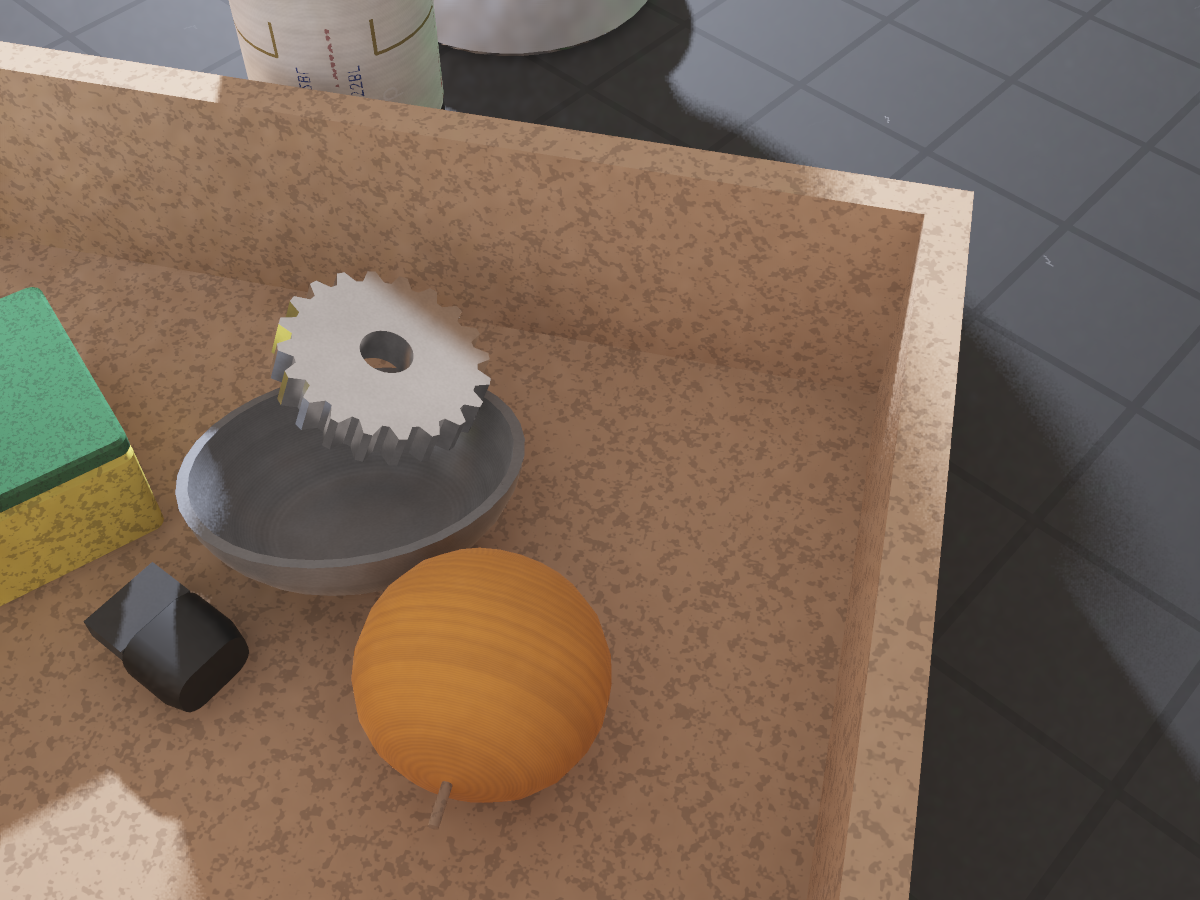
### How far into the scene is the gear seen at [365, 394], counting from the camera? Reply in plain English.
The camera depth at the gear seen at [365, 394] is 33.7 cm.

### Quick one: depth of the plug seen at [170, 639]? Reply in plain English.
The distance from the camera to the plug seen at [170, 639] is 32.4 cm.

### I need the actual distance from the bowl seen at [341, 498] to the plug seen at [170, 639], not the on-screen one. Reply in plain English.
The bowl seen at [341, 498] and the plug seen at [170, 639] sit about 6.3 cm from each other.

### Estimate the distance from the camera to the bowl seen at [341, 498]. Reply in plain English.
The camera is separated from the bowl seen at [341, 498] by 36.4 cm.

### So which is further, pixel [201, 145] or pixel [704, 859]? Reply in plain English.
In this photo, of pixel [201, 145] and pixel [704, 859], the more distant one is pixel [201, 145].

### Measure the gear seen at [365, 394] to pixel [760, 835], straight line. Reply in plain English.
In the real scene, the gear seen at [365, 394] and pixel [760, 835] are separated by 14.8 cm, point to point.

